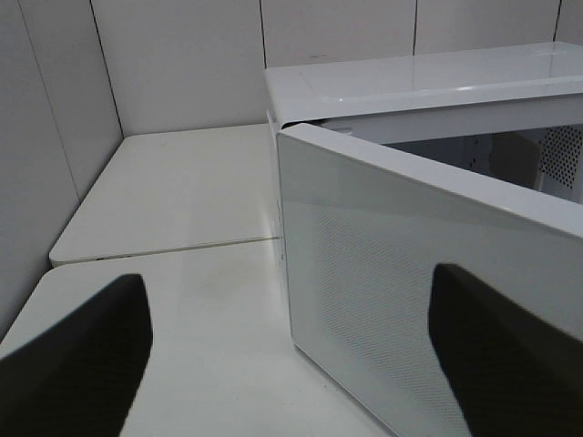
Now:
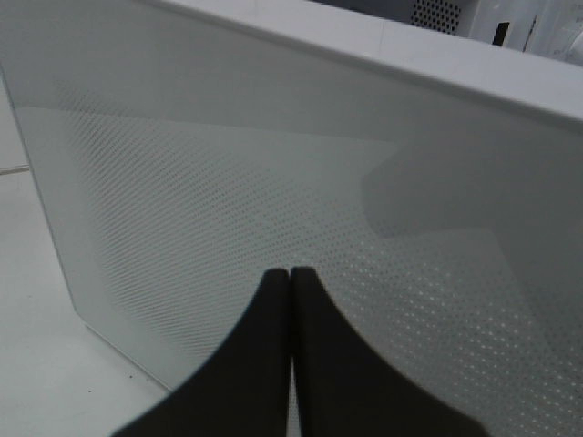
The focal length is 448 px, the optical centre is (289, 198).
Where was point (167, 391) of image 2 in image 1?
[352, 399]
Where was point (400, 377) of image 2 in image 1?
on the gripper
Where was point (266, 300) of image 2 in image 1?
on the gripper
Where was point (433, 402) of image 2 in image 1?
on the gripper
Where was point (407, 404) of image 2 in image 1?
on the gripper
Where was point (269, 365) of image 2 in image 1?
on the gripper
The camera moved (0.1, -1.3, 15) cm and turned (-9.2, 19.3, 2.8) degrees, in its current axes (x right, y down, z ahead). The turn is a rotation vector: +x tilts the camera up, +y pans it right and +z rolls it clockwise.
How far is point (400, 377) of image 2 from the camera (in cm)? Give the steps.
Match in image 1: it moves with the camera, so can't triangulate
Estimated depth ≈ 7.1 cm
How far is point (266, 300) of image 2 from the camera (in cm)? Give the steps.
Match in image 1: it moves with the camera, so can't triangulate
Estimated depth ≈ 9.8 cm
